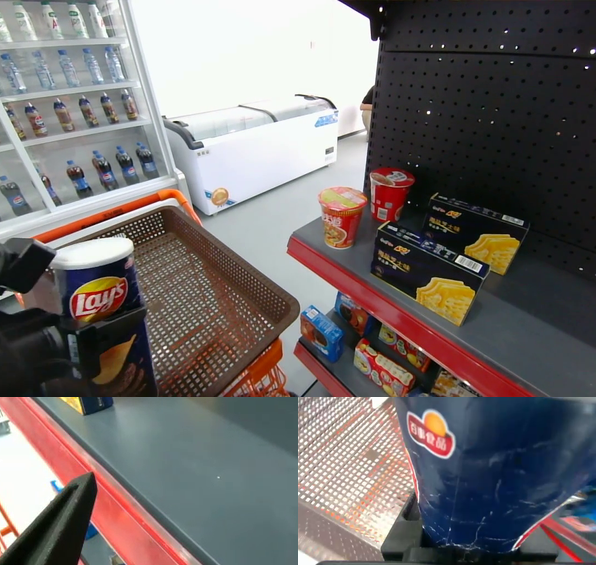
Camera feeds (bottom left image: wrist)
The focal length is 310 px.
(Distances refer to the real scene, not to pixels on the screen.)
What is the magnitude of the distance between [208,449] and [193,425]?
0.036 m

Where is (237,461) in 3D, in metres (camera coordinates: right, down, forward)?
(0.065, -0.014, 0.220)

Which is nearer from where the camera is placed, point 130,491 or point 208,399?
point 130,491

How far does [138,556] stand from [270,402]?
0.191 m

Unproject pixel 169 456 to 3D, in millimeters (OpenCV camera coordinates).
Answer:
(16, -18, 231)

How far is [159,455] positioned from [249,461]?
67mm

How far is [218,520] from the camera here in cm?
18.0

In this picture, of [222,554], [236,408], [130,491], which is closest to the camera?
[222,554]

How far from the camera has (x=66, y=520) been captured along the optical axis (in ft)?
0.320

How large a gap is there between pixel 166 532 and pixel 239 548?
42 mm

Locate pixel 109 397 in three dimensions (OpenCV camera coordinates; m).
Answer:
(-0.035, -0.076, 0.290)

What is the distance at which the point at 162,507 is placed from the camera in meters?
0.191

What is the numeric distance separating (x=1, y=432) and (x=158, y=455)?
5.579 ft

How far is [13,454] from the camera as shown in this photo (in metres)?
1.591

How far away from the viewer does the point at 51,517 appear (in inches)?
3.94

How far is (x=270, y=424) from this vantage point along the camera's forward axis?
0.251 metres

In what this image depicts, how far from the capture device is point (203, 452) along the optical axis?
0.758ft

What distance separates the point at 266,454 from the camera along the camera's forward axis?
0.222 meters

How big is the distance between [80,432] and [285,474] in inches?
6.60

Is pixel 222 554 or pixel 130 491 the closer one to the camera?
pixel 222 554

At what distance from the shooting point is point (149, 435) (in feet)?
0.837

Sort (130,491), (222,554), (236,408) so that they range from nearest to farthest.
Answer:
(222,554), (130,491), (236,408)

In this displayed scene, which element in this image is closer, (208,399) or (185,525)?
(185,525)
